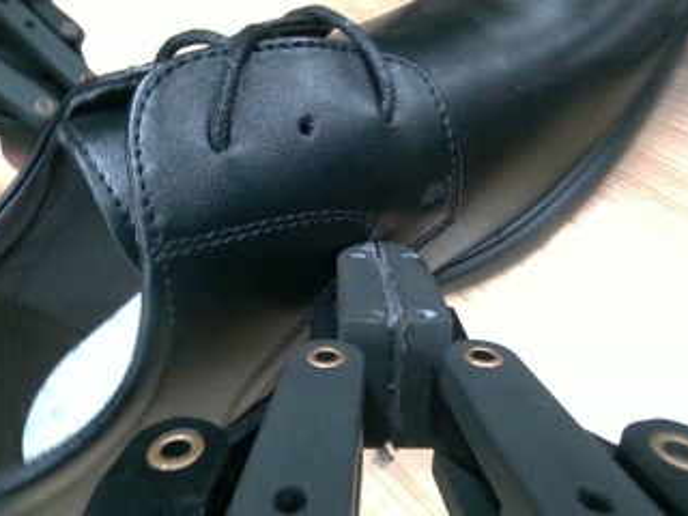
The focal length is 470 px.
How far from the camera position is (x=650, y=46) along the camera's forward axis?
15.4 centimetres

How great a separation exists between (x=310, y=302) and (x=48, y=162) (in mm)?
79

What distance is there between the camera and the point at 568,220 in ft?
0.524

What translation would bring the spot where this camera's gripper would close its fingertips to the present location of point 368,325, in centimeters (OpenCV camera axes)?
(-0.3, 0.5, -3.4)

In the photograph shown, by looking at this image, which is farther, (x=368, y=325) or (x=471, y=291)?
(x=471, y=291)

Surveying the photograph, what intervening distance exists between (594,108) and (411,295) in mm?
102

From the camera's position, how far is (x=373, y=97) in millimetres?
99

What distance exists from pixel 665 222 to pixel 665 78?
0.185 ft

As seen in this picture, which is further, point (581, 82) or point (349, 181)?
point (581, 82)

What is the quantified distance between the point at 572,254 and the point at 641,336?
32 millimetres

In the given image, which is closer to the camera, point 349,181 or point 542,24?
point 349,181

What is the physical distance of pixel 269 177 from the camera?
0.090 metres

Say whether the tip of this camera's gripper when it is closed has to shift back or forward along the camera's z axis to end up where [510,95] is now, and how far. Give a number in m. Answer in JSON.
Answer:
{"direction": "forward", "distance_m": 0.021}

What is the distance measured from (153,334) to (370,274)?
0.042 meters

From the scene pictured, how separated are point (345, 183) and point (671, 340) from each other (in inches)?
4.35

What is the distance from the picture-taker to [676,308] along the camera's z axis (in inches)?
5.49

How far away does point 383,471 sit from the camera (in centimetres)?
14.6

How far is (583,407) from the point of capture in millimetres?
137

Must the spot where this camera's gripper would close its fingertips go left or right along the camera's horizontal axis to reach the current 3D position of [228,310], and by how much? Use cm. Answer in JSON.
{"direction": "left", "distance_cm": 3.0}

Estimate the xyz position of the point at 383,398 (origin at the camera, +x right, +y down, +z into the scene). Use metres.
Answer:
(0.007, 0.025, 0.082)

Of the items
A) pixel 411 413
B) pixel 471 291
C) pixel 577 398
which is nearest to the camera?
pixel 411 413

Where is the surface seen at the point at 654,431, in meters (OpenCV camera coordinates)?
(0.038, 0.021, 0.058)

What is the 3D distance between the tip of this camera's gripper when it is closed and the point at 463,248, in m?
0.047

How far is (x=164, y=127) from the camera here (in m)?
0.084

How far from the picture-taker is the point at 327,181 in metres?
0.095

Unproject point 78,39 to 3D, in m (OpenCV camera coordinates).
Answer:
(-0.098, -0.081, 0.170)

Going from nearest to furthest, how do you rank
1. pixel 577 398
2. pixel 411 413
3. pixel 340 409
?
pixel 340 409 < pixel 411 413 < pixel 577 398
